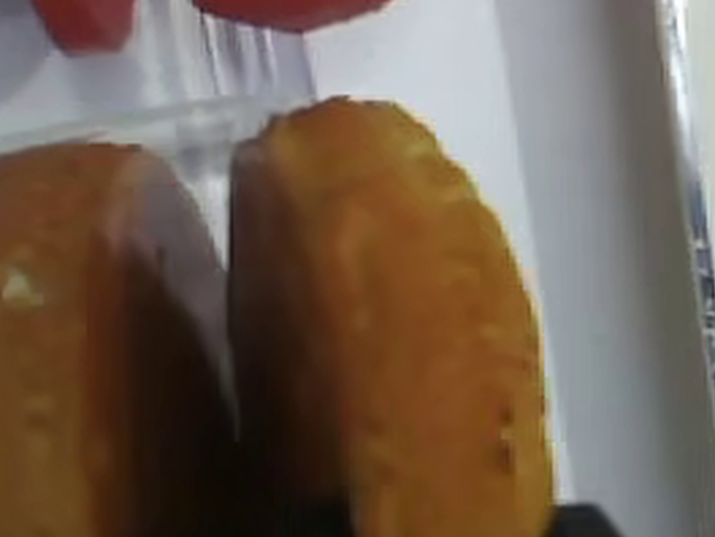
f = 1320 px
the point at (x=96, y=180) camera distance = 13.3 cm
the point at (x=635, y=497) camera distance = 23.0 cm
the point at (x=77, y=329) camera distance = 12.0 cm
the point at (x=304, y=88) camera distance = 22.2 cm
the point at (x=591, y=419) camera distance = 22.9 cm
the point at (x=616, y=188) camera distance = 22.5 cm
